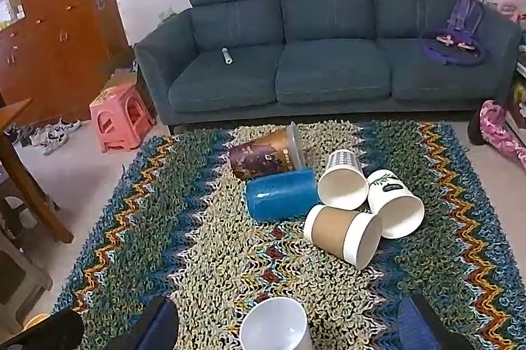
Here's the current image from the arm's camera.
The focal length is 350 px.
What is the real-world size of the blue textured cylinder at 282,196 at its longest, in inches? Roughly 3.9 in at its longest.
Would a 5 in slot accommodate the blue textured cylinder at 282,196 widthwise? Yes.
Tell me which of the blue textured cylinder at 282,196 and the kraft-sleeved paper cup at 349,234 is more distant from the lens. The blue textured cylinder is more distant.
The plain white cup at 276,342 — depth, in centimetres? The camera is 29.2 cm from the plain white cup at 276,342.
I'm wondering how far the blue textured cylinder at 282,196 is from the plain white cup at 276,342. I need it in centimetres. Best guess: 23.6 cm.
